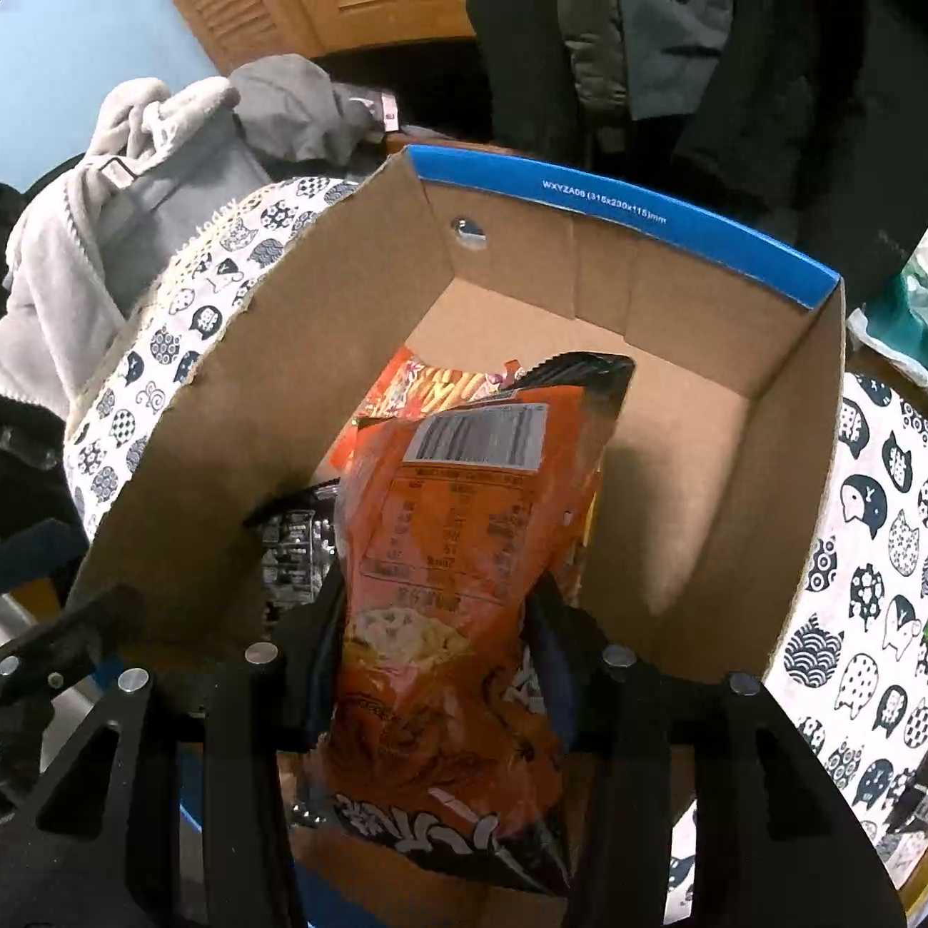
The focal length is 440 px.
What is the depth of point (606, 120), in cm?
35.4
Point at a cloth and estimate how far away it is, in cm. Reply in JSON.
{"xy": [294, 114], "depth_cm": 49.0}
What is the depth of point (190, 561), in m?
0.204
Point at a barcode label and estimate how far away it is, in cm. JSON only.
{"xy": [488, 436], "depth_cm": 10.5}
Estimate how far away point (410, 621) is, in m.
0.087
